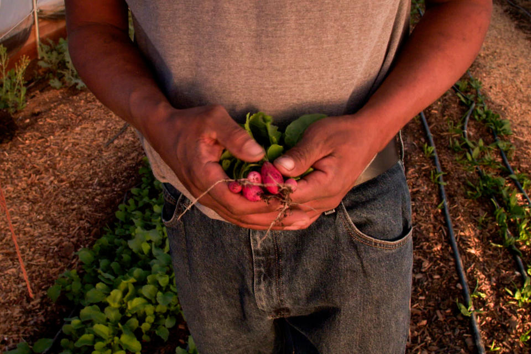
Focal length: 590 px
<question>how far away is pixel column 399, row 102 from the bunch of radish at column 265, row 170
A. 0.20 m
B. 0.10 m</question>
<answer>A.</answer>
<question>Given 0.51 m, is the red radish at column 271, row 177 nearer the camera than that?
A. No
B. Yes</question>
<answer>A.</answer>
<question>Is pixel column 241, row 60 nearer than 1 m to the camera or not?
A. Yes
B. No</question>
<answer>A.</answer>
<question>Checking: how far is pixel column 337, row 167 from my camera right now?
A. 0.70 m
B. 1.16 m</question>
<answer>A.</answer>
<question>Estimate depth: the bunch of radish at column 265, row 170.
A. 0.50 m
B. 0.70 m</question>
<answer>B.</answer>
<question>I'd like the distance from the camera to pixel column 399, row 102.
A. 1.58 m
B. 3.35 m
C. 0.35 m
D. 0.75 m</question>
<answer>D.</answer>
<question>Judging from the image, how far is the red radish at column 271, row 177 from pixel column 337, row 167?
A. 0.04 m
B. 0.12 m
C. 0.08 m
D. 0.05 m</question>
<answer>C.</answer>
